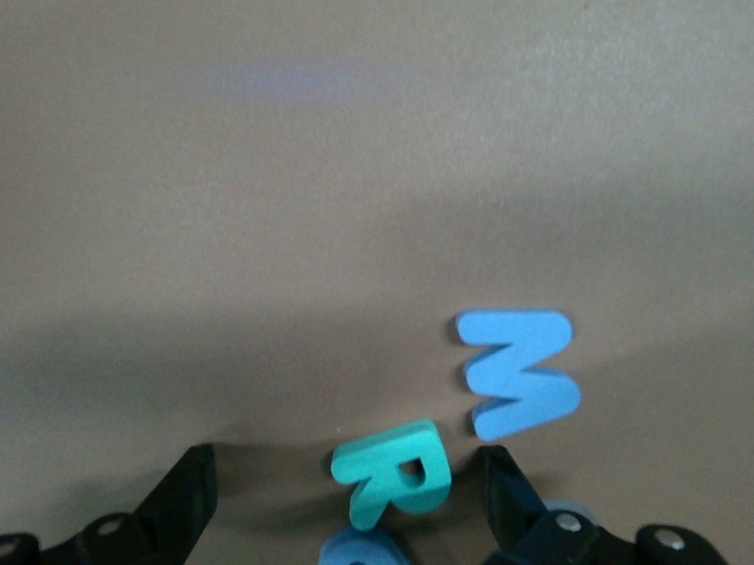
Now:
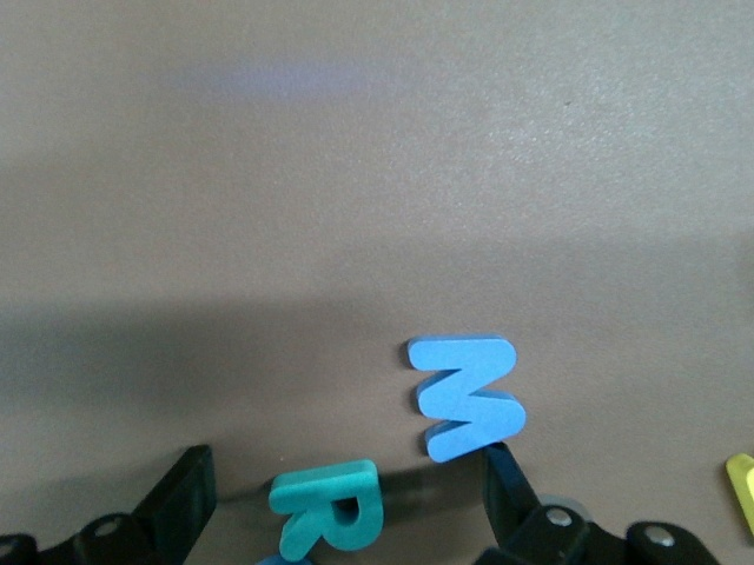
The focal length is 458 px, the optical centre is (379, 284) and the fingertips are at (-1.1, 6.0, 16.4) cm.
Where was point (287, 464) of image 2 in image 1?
[345, 434]
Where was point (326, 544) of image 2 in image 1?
[396, 509]
